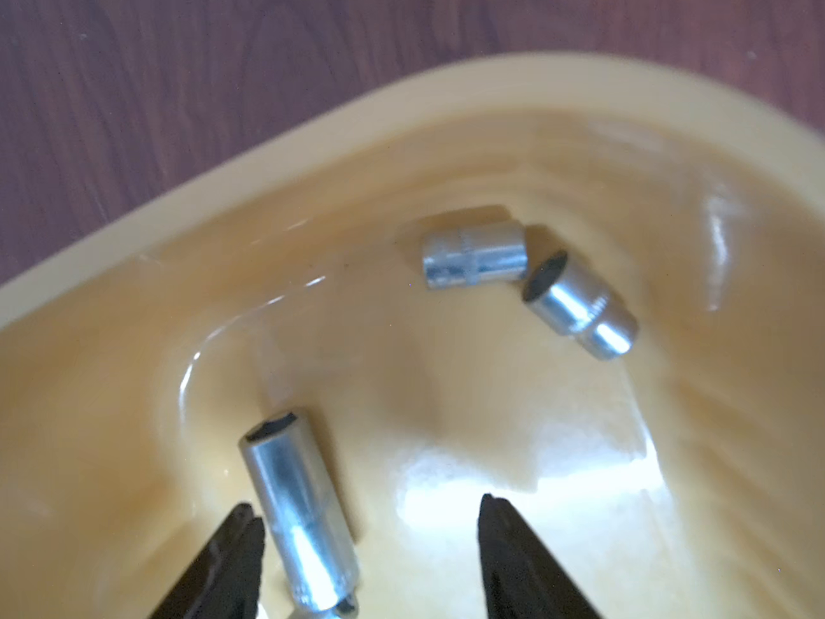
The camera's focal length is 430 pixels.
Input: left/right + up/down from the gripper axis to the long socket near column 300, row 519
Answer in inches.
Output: 0.9 inches to the left; 1.1 inches down
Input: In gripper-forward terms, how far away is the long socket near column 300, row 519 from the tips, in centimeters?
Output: 1.6 centimeters
